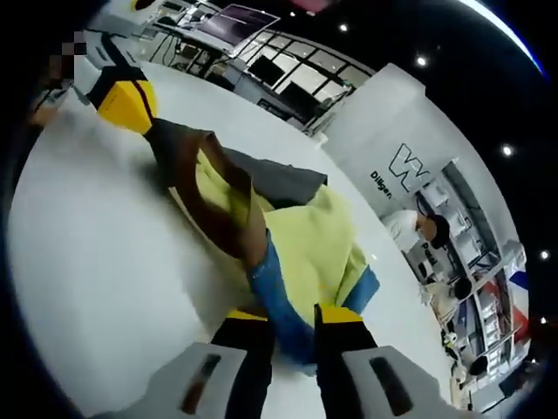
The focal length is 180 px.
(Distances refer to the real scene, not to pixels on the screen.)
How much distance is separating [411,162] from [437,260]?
1.480m

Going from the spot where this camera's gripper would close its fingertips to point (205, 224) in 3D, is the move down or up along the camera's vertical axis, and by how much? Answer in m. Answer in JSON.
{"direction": "up", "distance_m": 0.050}

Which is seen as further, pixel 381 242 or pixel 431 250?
pixel 431 250

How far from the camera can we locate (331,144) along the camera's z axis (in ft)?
8.434

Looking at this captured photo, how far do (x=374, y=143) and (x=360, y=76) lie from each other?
1.795 m

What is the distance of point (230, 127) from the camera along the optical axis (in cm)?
32.0

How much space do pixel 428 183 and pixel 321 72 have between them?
10.500ft

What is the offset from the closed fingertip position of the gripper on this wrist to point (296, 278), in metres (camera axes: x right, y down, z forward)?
(-0.004, 0.003, 0.042)

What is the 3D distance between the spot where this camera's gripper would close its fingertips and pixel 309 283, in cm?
5.1

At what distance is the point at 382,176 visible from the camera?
94.75 inches

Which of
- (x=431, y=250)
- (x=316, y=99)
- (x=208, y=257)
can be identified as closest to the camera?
(x=208, y=257)

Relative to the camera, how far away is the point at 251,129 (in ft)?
1.311

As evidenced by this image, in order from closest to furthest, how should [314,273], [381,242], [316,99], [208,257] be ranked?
[208,257] < [314,273] < [381,242] < [316,99]

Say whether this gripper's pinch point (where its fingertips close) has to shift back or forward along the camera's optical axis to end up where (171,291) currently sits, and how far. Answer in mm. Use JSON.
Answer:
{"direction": "back", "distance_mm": 38}

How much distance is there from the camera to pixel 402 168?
223.7 cm

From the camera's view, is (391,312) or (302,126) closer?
(391,312)

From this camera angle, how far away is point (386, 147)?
7.463 ft

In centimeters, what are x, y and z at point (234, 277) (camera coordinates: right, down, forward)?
(-4.2, 4.6, 13.3)

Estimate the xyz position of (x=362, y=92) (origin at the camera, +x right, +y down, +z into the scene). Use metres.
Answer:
(1.106, -1.896, 2.144)

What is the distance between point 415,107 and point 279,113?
2.032m

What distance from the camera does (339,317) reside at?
86 millimetres

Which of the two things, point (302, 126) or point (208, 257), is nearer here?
point (208, 257)

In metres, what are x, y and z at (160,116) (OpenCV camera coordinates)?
(-0.182, -0.143, 0.184)

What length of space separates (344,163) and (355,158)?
18.2cm

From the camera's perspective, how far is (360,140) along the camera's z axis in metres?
2.402

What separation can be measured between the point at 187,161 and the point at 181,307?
0.102 m

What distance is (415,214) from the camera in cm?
113.7
